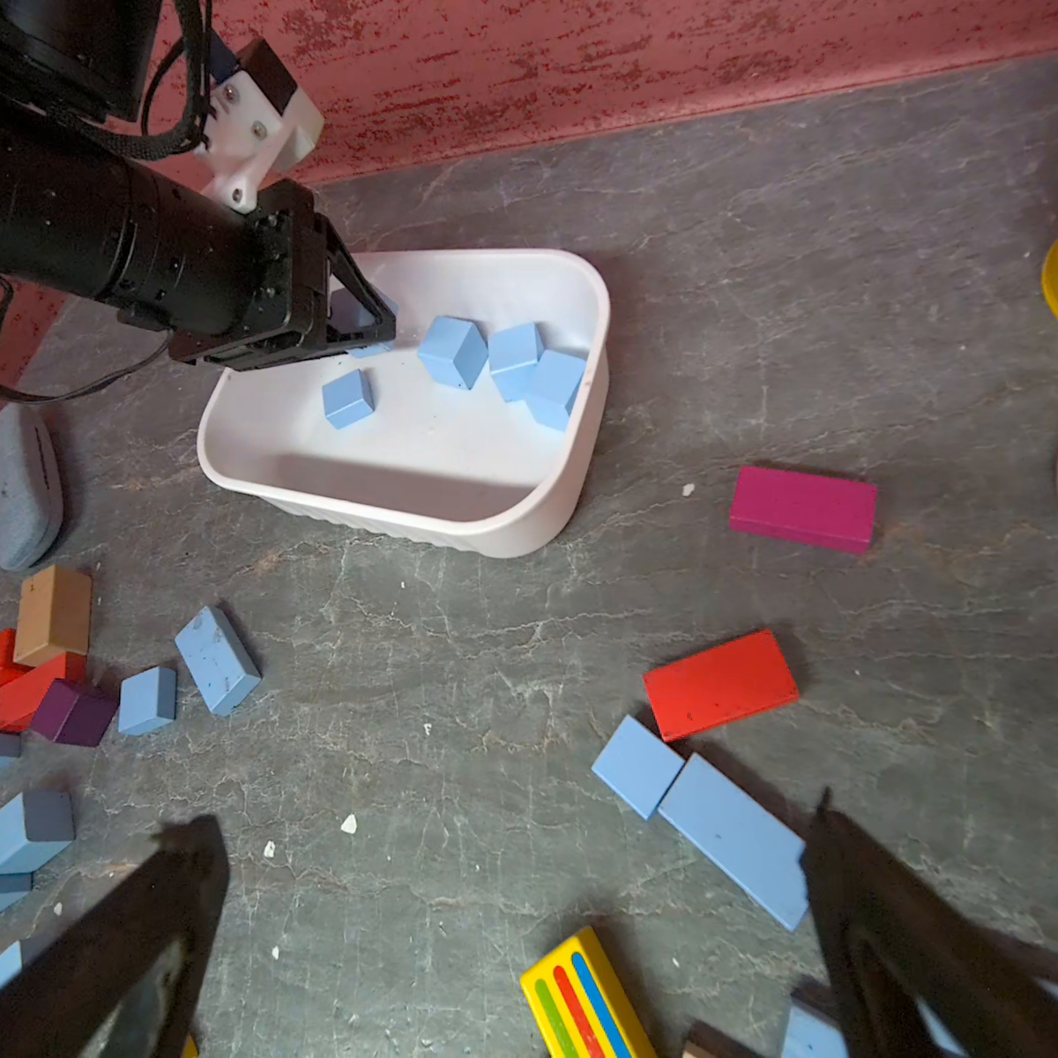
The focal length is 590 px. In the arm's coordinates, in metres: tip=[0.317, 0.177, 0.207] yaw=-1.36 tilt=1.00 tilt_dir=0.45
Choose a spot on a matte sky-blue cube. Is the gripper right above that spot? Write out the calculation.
Matte sky-blue cube: at (637, 765)
Where the gripper would land: (664, 864)
Offset right in the picture ≈ -0.005 m
Offset up in the picture ≈ 0.035 m
Picture right, in the arm's axes = (cos(yaw), sin(yaw)) = (cos(-1.36), sin(-1.36)) = (0.209, -0.978)
Picture up, in the arm's axes = (-sin(yaw), cos(yaw)) = (0.978, 0.209)
Move = offset right × picture right + offset up × picture up = -0.005 × (0.209, -0.978) + 0.035 × (0.978, 0.209) = (0.033, 0.012) m
Target = tip + move = (0.317, 0.177) + (0.033, 0.012) = (0.350, 0.189) m
Length of the move = √(0.033² + 0.012²) = 0.035 m
Lined up (within 0.02 m)? 0.035 ≥ 0.02, so no
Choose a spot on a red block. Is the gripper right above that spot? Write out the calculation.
Red block: at (726, 685)
Where the gripper would land: (664, 864)
Offset right in the picture ≈ 0.036 m
Offset up in the picture ≈ 0.065 m
Picture right, in the arm's axes = (cos(yaw), sin(yaw)) = (cos(-1.36), sin(-1.36)) = (0.209, -0.978)
Picture up, in the arm's axes = (-sin(yaw), cos(yaw)) = (0.978, 0.209)
Move = offset right × picture right + offset up × picture up = 0.036 × (0.209, -0.978) + 0.065 × (0.978, 0.209) = (0.071, -0.022) m
Target = tip + move = (0.317, 0.177) + (0.071, -0.022) = (0.388, 0.155) m
Length of the move = √(0.071² + (-0.022)²) = 0.074 m
Lined up (within 0.02 m)? 0.074 ≥ 0.02, so no
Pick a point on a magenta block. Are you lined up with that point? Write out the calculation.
Magenta block: at (791, 504)
Where the gripper would land: (664, 864)
Offset right in the picture ≈ 0.077 m
Offset up in the picture ≈ 0.141 m
Picture right, in the arm's axes = (cos(yaw), sin(yaw)) = (cos(-1.36), sin(-1.36)) = (0.209, -0.978)
Picture up, in the arm's axes = (-sin(yaw), cos(yaw)) = (0.978, 0.209)
Move = offset right × picture right + offset up × picture up = 0.077 × (0.209, -0.978) + 0.141 × (0.978, 0.209) = (0.154, -0.046) m
Target = tip + move = (0.317, 0.177) + (0.154, -0.046) = (0.471, 0.131) m
Length of the move = √(0.154² + (-0.046)²) = 0.161 m
Lined up (within 0.02 m)? 0.161 ≥ 0.02, so no
